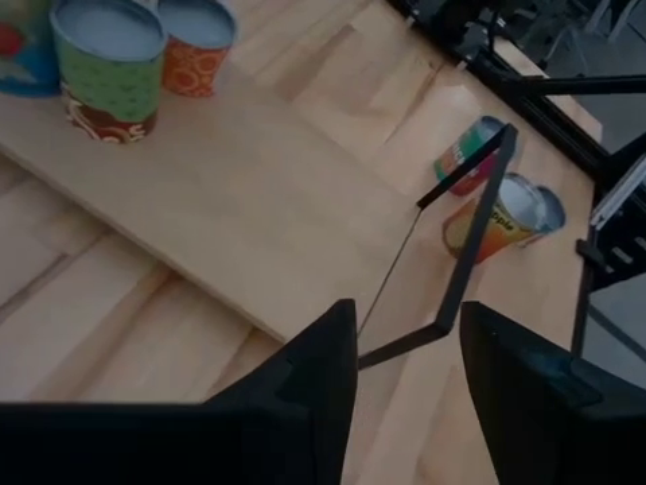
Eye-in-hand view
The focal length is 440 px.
From the fingertips, how far forward (along the gripper axis) is the can near (109, 33) (m)? ~0.210m
I need to line up with the can near (109, 33). How far sideways (m)? left 0.181m
How should the TCP move vertically in its camera image, up or down, to point straight at the can near (109, 33)? up
